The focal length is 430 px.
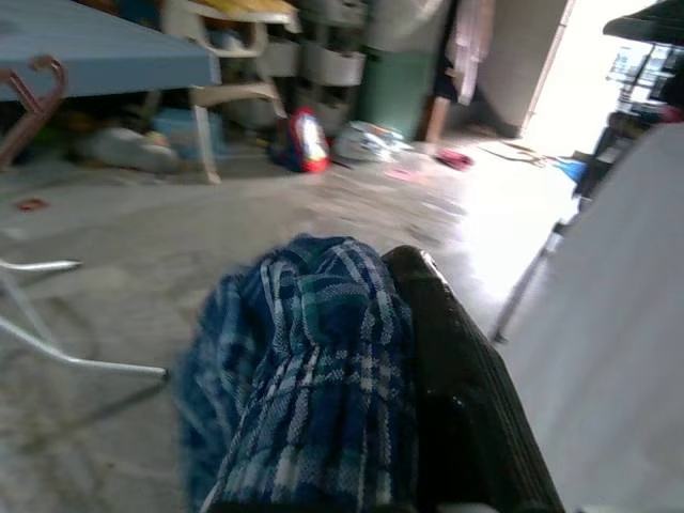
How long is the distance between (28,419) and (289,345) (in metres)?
1.09

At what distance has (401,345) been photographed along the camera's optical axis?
68mm

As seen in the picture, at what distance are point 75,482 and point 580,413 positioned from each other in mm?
925

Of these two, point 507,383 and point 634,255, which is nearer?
point 507,383

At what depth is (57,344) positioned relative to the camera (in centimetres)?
104.6

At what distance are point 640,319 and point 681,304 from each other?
2.64 inches

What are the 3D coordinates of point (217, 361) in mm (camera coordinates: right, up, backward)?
(-26, -23, -90)

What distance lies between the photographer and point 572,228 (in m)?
0.83

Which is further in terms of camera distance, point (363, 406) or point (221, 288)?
point (221, 288)

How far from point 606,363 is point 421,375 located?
0.78m

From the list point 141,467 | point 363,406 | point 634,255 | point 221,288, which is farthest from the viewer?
point 141,467

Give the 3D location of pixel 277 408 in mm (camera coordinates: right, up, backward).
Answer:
(-9, -22, -62)

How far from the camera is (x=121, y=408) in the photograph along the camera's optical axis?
0.94 metres

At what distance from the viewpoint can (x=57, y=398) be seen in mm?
935

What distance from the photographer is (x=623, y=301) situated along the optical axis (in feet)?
2.27

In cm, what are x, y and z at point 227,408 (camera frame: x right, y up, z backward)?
(-2.4, -3.3, -9.1)

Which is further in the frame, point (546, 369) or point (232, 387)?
point (546, 369)

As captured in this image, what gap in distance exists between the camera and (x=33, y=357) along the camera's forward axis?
1011mm

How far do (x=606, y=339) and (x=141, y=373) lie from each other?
922mm

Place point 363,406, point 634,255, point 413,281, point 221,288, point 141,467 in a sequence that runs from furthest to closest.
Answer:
point 141,467, point 634,255, point 221,288, point 413,281, point 363,406

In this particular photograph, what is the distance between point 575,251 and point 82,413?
1049 millimetres

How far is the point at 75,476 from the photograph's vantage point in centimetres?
82.7

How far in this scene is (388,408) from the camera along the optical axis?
0.06 m
